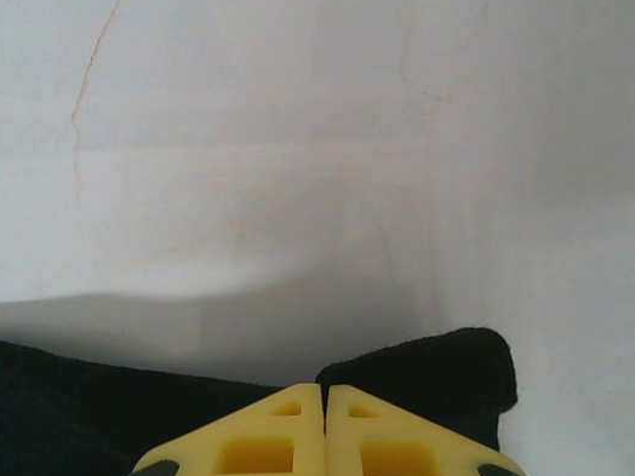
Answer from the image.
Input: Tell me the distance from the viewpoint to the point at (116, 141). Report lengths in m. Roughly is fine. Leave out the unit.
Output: 0.13
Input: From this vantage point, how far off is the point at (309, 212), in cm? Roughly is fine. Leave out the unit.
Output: 13
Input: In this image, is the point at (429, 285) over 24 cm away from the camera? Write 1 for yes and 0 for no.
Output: 0
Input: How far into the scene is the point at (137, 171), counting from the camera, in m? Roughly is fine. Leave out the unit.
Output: 0.13
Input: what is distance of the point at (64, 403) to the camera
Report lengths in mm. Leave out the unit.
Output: 126
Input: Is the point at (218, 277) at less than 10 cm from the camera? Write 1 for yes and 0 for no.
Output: 0
